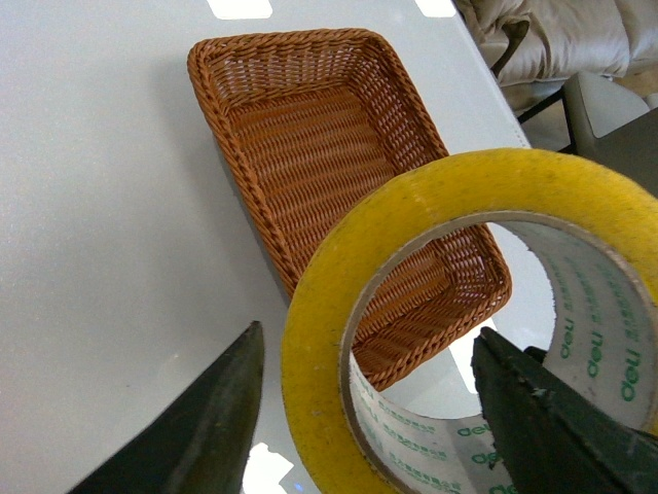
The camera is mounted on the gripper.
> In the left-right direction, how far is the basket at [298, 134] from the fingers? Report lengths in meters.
0.041 m left.
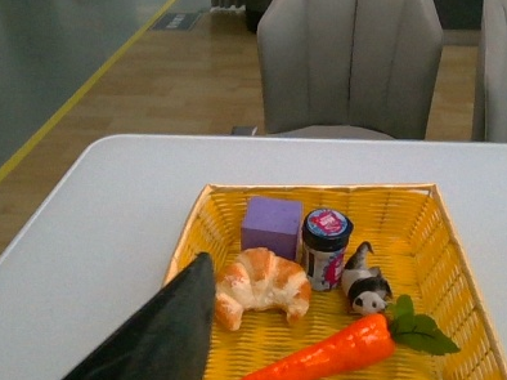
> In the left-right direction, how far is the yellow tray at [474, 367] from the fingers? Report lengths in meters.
0.121 m right.
